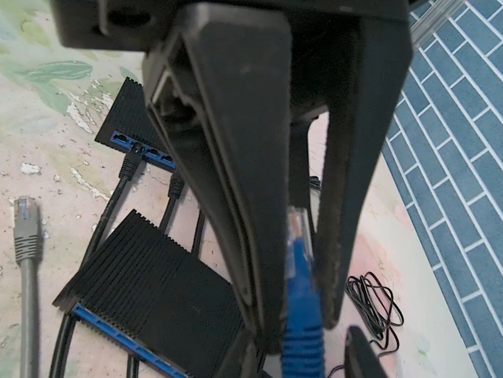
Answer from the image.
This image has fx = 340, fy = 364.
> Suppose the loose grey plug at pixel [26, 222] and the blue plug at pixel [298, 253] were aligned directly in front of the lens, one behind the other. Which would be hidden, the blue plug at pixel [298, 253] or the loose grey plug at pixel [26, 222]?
the loose grey plug
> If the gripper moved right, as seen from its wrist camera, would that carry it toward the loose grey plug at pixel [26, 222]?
no
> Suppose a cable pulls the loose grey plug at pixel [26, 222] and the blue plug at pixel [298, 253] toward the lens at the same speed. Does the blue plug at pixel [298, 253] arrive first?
yes
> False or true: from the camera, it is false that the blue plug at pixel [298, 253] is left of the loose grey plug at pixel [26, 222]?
true
